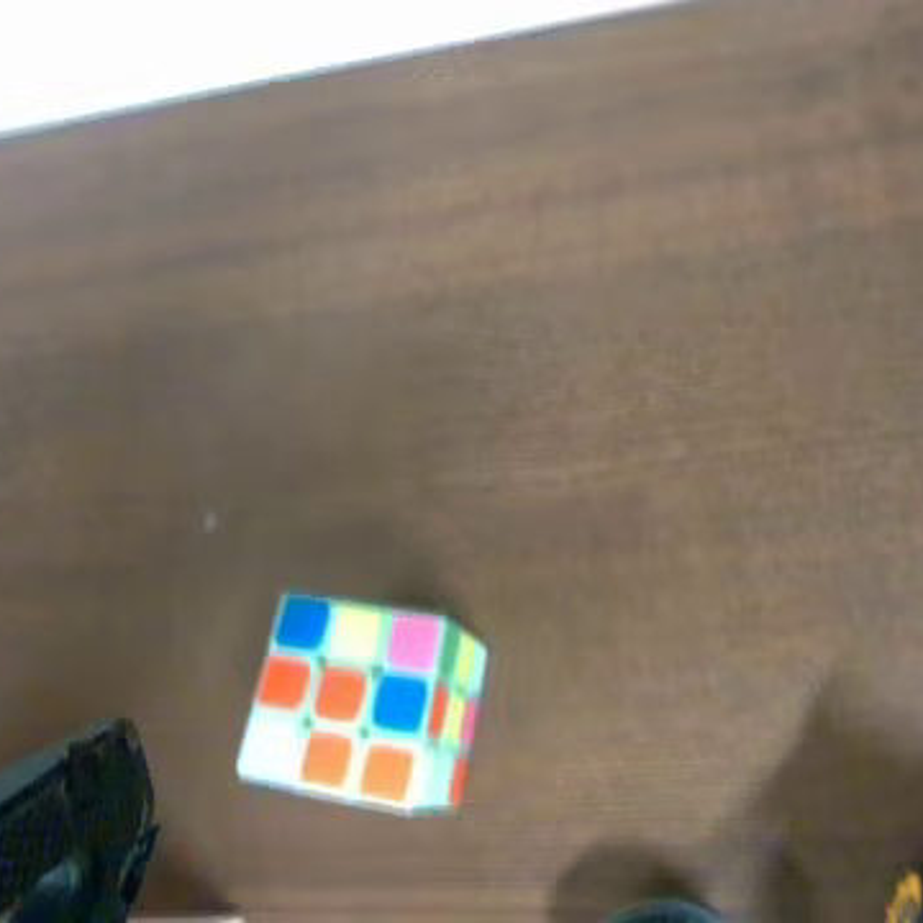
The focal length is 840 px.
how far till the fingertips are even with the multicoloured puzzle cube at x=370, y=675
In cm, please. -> about 13.0 cm
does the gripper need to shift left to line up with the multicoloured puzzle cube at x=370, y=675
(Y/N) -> Y
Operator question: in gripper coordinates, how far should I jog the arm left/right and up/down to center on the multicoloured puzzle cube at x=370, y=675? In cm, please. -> 5.5 cm left; 9.4 cm down
